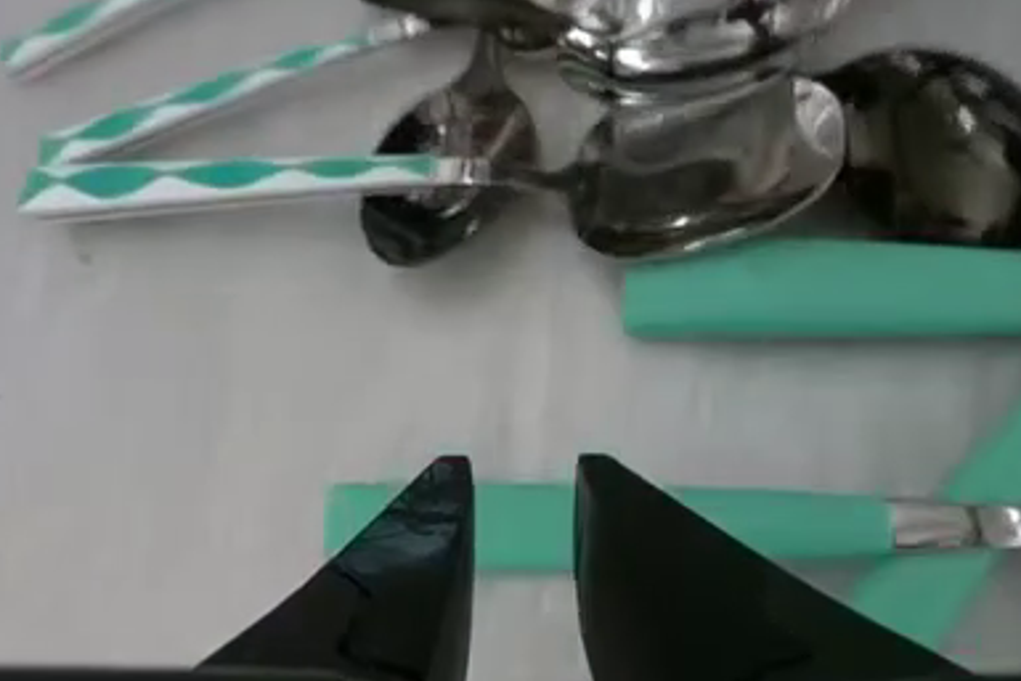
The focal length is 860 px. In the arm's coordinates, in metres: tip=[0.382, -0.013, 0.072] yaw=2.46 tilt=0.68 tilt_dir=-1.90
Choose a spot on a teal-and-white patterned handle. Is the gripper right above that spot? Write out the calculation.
Teal-and-white patterned handle: pixel (72, 192)
Where the gripper would land: (582, 544)
Offset right in the image ≈ -0.129 m
Offset up in the image ≈ 0.092 m
Image right, in the arm's axes = (cos(yaw), sin(yaw)) = (cos(2.46), sin(2.46)) = (-0.777, 0.630)
Image up, in the arm's axes = (-sin(yaw), cos(yaw)) = (-0.630, -0.777)
Move = offset right · image right + offset up · image up = -0.129 · (-0.777, 0.630) + 0.092 · (-0.630, -0.777) = (0.042, -0.153) m
Target = tip + move = (0.382, -0.013) + (0.042, -0.153) = (0.424, -0.166) m
Distance to move = √(0.042² + (-0.153)²) = 0.159 m
Lined up (within 0.02 m)? 0.159 ≥ 0.02, so no
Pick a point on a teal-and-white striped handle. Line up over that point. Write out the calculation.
Teal-and-white striped handle: pixel (115, 133)
Where the gripper would land: (582, 544)
Offset right in the image ≈ -0.119 m
Offset up in the image ≈ 0.110 m
Image right, in the arm's axes = (cos(yaw), sin(yaw)) = (cos(2.46), sin(2.46)) = (-0.777, 0.630)
Image up, in the arm's axes = (-sin(yaw), cos(yaw)) = (-0.630, -0.777)
Move = offset right · image right + offset up · image up = -0.119 · (-0.777, 0.630) + 0.110 · (-0.630, -0.777) = (0.023, -0.160) m
Target = tip + move = (0.382, -0.013) + (0.023, -0.160) = (0.405, -0.173) m
Distance to move = √(0.023² + (-0.160)²) = 0.162 m
Lined up before moving (within 0.02 m)? 0.162 ≥ 0.02, so no
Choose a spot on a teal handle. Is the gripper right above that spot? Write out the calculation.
Teal handle: pixel (791, 284)
Where the gripper would land: (582, 544)
Offset right in the image ≈ 0.044 m
Offset up in the image ≈ 0.049 m
Image right, in the arm's axes = (cos(yaw), sin(yaw)) = (cos(2.46), sin(2.46)) = (-0.777, 0.630)
Image up, in the arm's axes = (-sin(yaw), cos(yaw)) = (-0.630, -0.777)
Move = offset right · image right + offset up · image up = 0.044 · (-0.777, 0.630) + 0.049 · (-0.630, -0.777) = (-0.065, -0.010) m
Target = tip + move = (0.382, -0.013) + (-0.065, -0.010) = (0.317, -0.023) m
Distance to move = √((-0.065)² + (-0.010)²) = 0.066 m
Lined up (within 0.02 m)? 0.066 ≥ 0.02, so no
